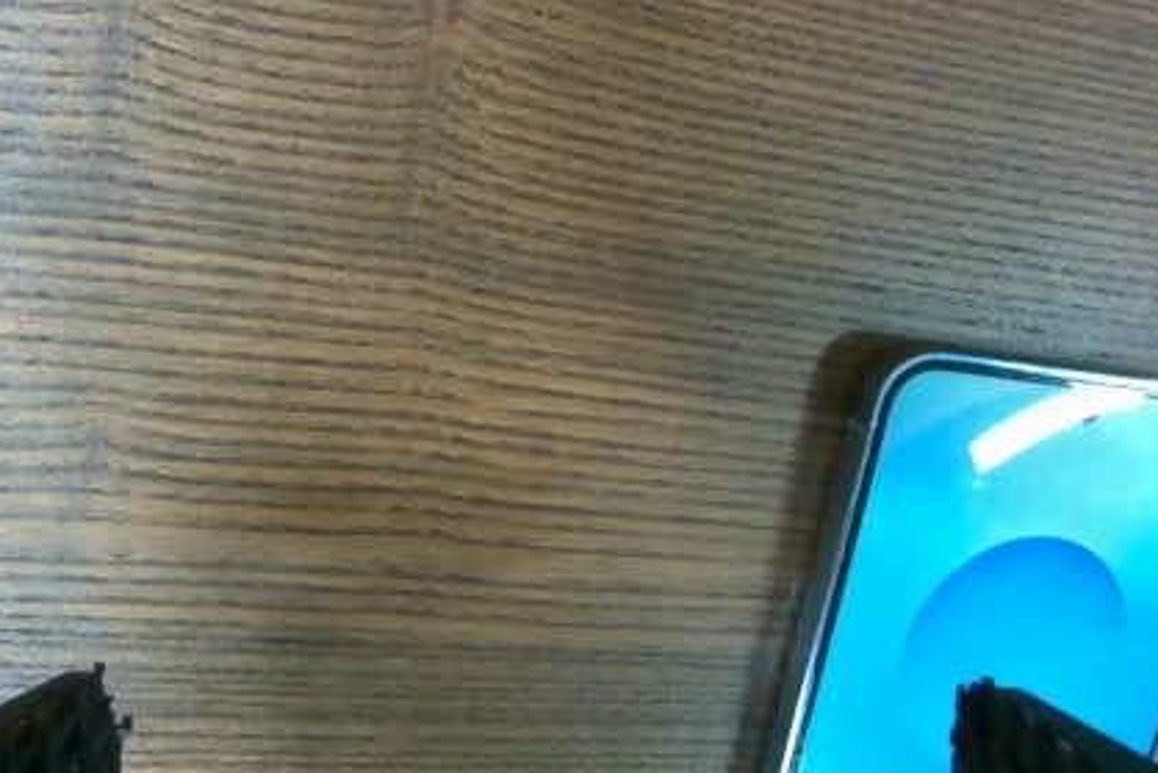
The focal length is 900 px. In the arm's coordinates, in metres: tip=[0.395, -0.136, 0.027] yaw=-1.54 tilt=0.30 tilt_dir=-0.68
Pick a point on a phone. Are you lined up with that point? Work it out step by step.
Phone: pixel (1045, 486)
Where the gripper would land: (497, 581)
Gap right in the picture ≈ 0.084 m
Gap up in the picture ≈ 0.012 m
Picture right, in the arm's axes = (cos(yaw), sin(yaw)) = (cos(-1.54), sin(-1.54)) = (0.031, -1.000)
Picture up, in the arm's axes = (-sin(yaw), cos(yaw)) = (1.000, 0.031)
Move = gap right · picture right + gap up · picture up = 0.084 · (0.031, -1.000) + 0.012 · (1.000, 0.031) = (0.015, -0.084) m
Target = tip + move = (0.395, -0.136) + (0.015, -0.084) = (0.410, -0.220) m
Length of the move = √(0.015² + (-0.084)²) = 0.085 m
Lined up (within 0.02 m)? 0.085 ≥ 0.02, so no
